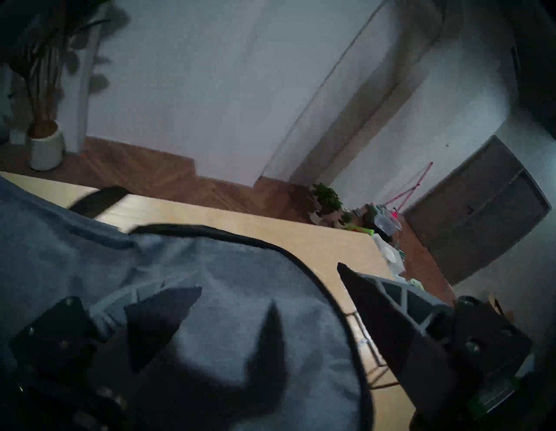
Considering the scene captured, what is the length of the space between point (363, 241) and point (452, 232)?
367.0 centimetres

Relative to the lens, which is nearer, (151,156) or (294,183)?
(151,156)

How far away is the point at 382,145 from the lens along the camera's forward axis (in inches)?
74.68

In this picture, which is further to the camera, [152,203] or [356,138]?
[356,138]

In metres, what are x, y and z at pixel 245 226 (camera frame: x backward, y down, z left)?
(-0.421, 0.024, 0.057)

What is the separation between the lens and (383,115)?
1.737 m

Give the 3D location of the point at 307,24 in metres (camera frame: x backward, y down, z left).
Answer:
(-0.978, -1.007, -0.175)

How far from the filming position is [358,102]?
1695mm

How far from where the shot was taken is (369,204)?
115.50 inches

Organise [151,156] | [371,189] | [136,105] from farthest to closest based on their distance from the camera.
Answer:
[371,189]
[151,156]
[136,105]

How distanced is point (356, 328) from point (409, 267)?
9.270ft

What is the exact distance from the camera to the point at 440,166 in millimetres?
2949

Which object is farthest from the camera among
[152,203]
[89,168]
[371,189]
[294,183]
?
[371,189]

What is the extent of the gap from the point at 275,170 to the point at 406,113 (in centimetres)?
127.8

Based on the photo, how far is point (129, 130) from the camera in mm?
1316

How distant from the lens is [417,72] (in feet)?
4.881

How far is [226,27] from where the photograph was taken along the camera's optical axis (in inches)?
40.58

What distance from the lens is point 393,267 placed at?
1638mm

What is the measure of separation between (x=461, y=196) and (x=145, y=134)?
4.349 metres

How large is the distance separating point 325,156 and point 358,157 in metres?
0.315

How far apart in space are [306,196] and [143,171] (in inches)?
60.24

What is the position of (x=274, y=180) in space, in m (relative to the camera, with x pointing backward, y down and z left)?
(-2.109, -0.335, -0.005)
